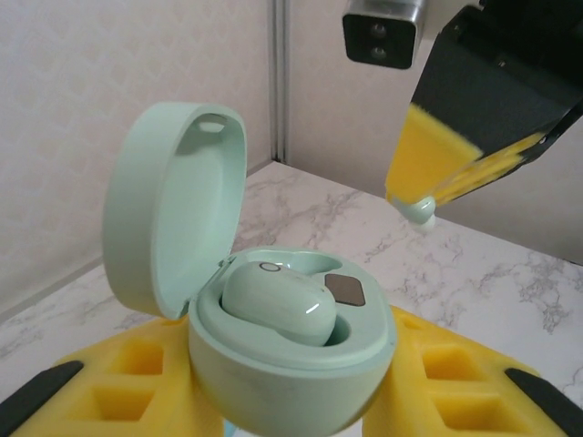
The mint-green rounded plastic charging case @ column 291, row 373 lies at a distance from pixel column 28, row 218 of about 56.5 centimetres.
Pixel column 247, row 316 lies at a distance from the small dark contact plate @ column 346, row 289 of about 2.6 centimetres.
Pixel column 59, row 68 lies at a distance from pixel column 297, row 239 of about 42.1 centimetres.
